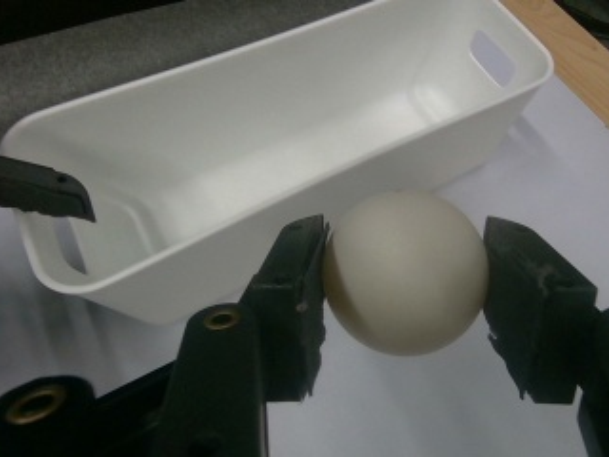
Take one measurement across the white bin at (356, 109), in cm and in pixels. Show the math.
Actual size ≈ 26.9 cm
Opposite edges: (26, 242), (550, 69)
Apparent size = √((550 - 26)² + (242 - 69)²) = 552 px
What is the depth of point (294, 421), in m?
0.233
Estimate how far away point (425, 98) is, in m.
0.334
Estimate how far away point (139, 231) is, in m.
0.268
